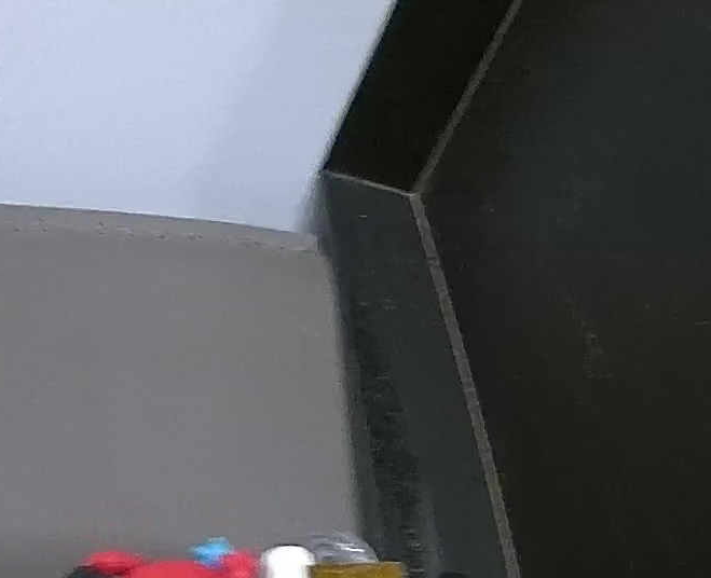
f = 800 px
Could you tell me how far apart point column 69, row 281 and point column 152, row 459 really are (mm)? About 66 mm.
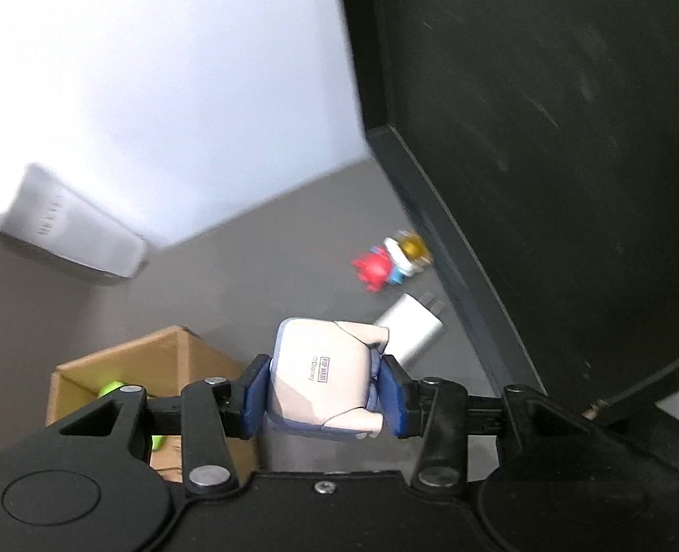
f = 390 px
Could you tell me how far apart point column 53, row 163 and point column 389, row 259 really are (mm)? About 355 mm.
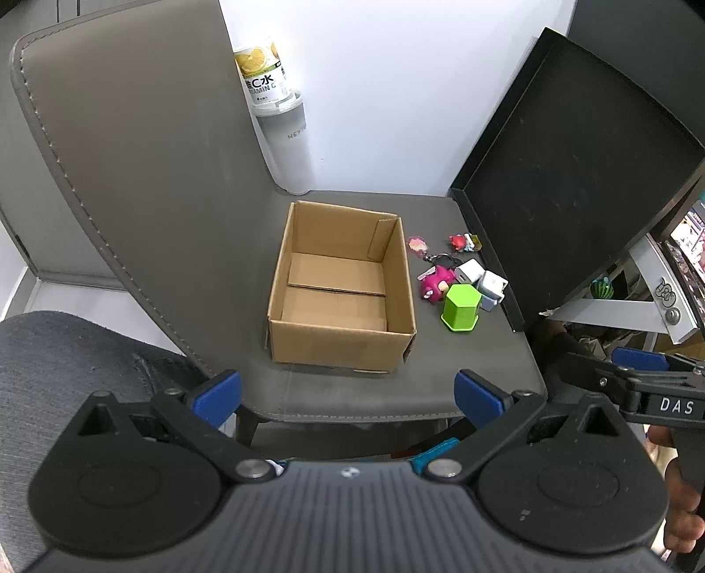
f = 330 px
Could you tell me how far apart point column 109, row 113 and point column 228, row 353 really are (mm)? About 253 mm.
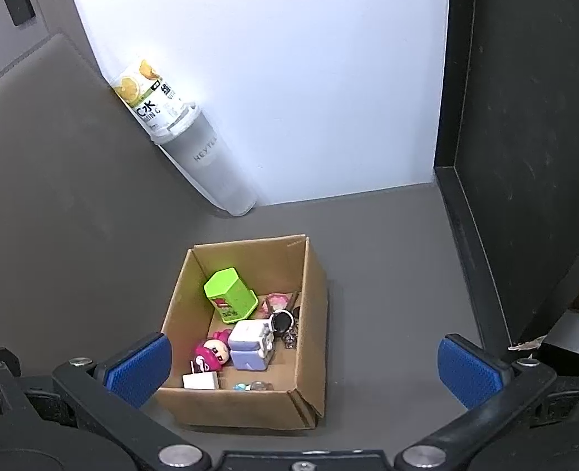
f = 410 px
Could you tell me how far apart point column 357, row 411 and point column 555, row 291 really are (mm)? About 230 mm.
